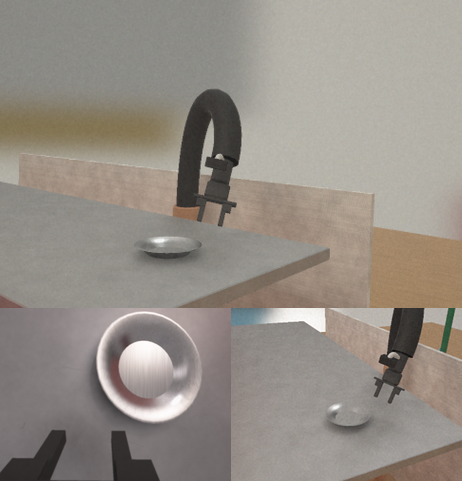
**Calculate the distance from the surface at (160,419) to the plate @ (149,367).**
7.2 cm

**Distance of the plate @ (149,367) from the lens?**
20.0 cm

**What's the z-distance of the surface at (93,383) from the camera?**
18.0 cm

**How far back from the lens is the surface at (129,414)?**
16.6 cm

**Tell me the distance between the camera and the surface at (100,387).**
18.2 cm

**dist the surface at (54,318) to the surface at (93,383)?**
9.8 cm

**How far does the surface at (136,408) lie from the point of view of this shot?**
17.6 cm

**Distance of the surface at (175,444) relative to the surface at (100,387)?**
12.8 cm

